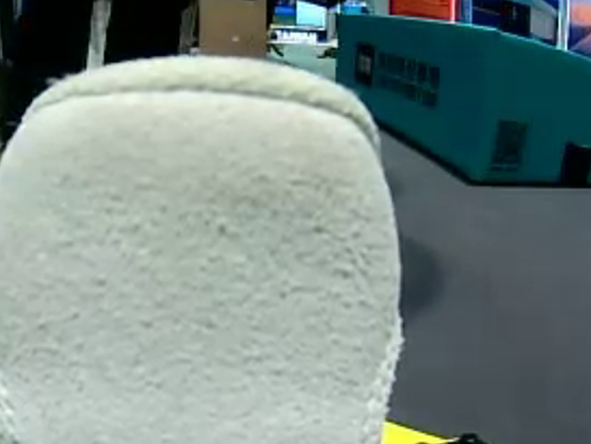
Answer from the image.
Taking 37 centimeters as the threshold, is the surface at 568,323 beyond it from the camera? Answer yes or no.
No.

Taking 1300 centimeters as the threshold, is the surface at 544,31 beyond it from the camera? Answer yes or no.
No.

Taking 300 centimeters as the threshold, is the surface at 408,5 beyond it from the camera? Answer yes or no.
Yes.

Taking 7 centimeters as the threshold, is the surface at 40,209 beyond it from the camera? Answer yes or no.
No.

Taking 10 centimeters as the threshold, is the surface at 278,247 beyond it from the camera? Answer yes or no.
No.

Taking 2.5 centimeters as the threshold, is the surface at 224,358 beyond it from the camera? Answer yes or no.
Yes.

